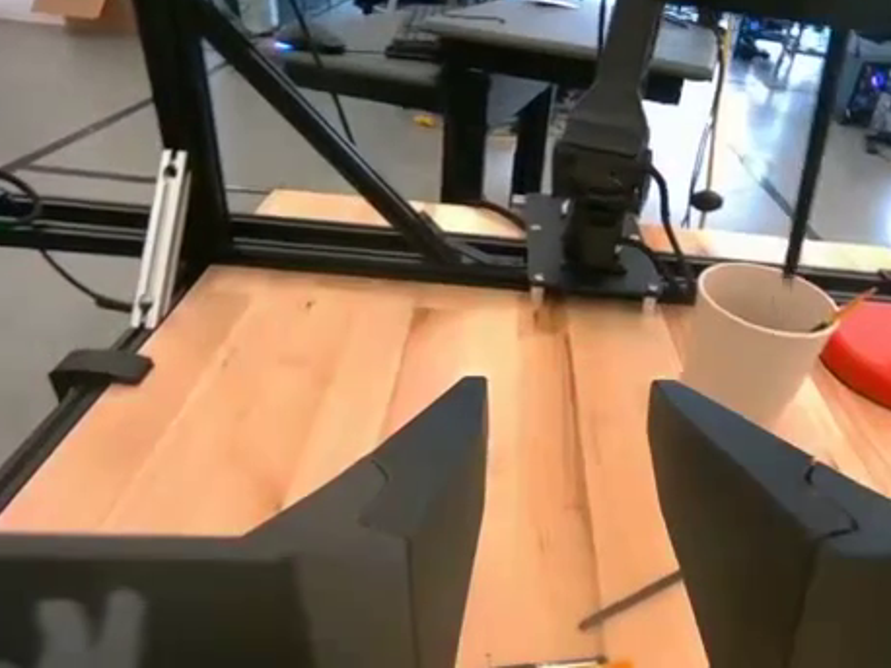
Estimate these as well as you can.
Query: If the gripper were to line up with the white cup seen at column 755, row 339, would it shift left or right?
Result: Right
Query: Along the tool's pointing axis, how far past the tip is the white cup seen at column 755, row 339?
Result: 244 millimeters
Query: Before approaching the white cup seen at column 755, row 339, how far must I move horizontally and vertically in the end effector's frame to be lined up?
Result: Right by 126 millimeters; down by 83 millimeters
